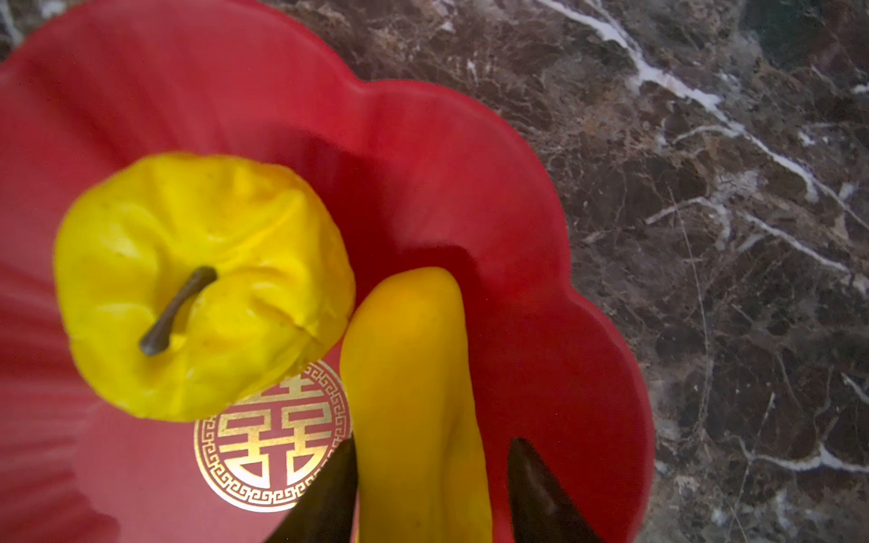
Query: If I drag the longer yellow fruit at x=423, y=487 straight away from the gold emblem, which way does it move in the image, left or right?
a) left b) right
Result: b
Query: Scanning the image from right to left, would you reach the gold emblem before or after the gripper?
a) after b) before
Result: a
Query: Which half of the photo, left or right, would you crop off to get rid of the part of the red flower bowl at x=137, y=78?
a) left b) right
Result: a
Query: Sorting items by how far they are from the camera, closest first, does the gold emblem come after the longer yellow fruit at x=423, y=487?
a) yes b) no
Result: a
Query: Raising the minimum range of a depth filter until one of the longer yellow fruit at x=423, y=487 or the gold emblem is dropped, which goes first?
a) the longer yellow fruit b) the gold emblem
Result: a
